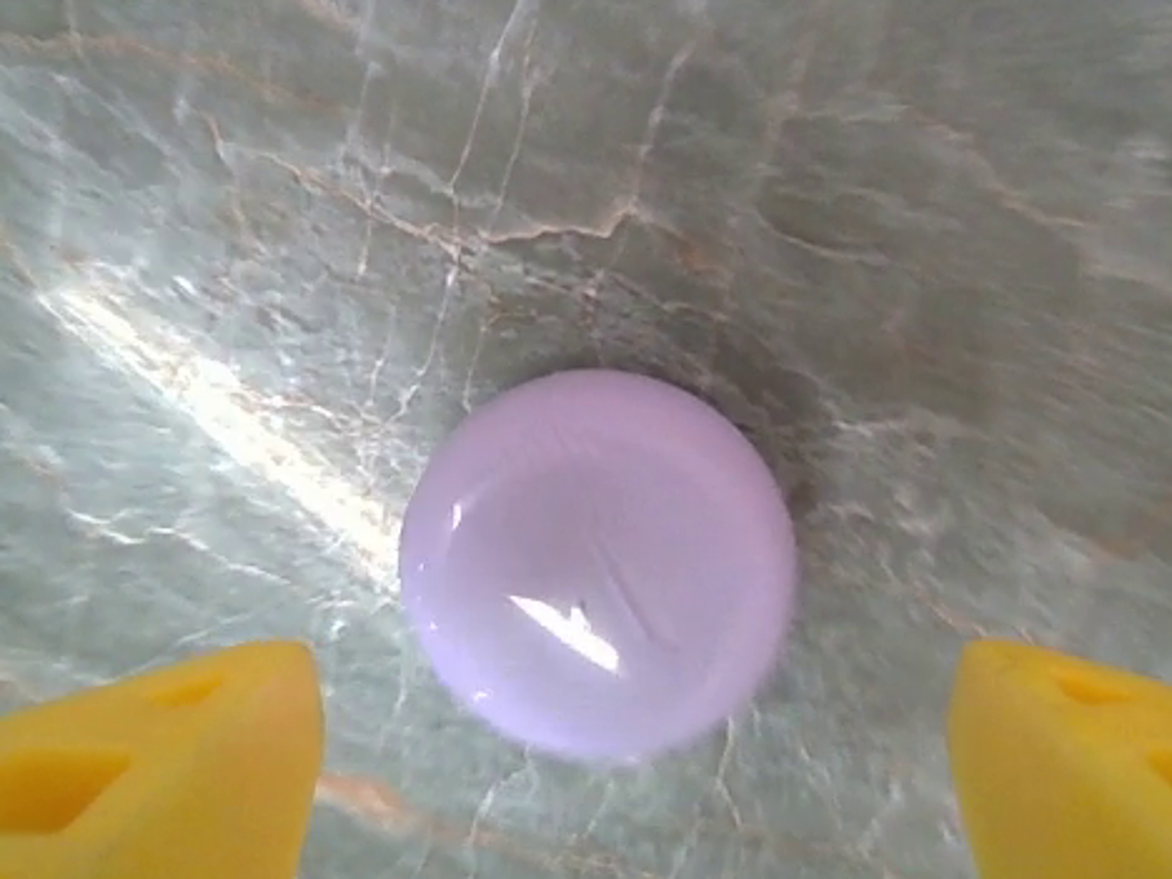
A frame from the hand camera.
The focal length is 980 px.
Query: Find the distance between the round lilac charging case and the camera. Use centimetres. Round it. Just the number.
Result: 11
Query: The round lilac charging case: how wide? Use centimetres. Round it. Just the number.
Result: 5
